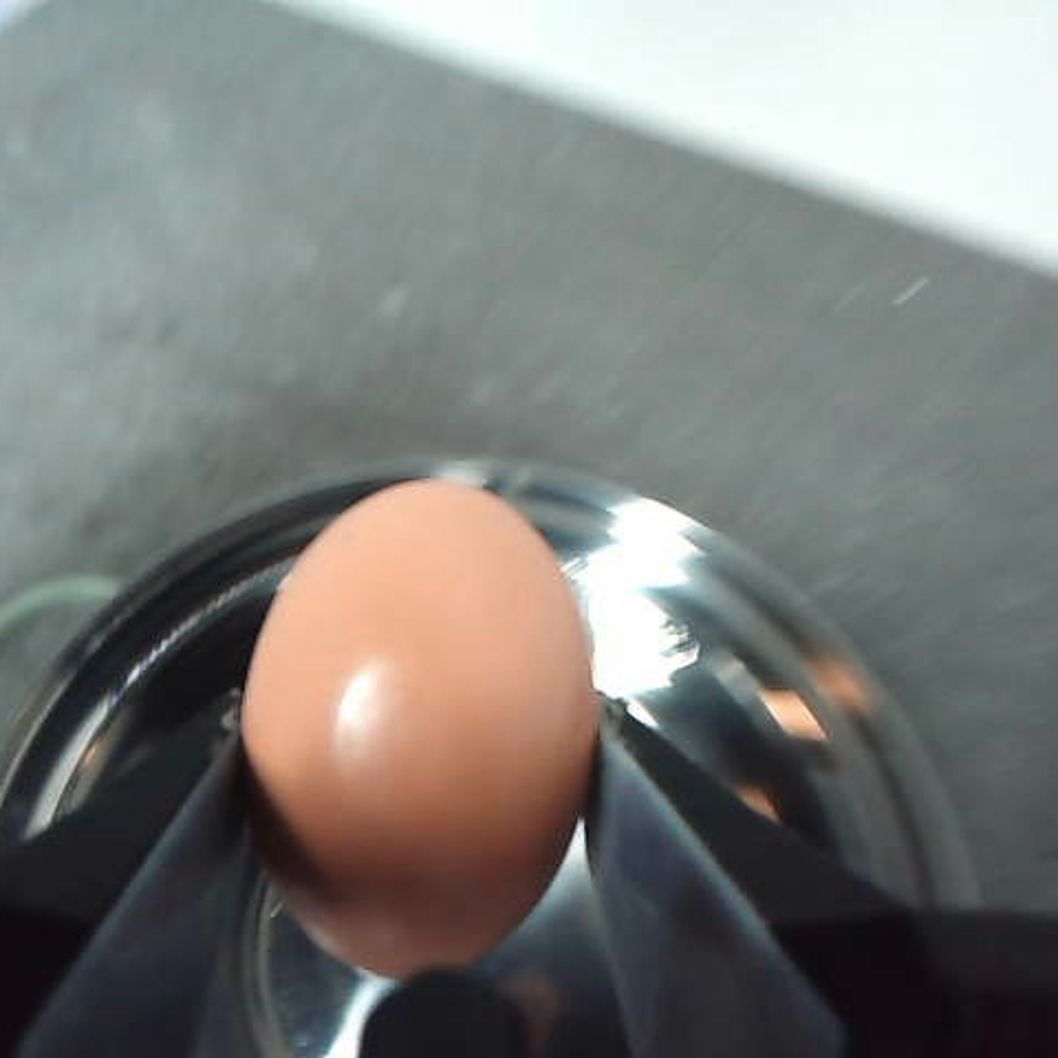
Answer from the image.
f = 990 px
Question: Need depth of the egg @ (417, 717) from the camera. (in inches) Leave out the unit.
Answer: 4.0

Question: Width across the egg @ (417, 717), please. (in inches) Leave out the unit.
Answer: 1.5

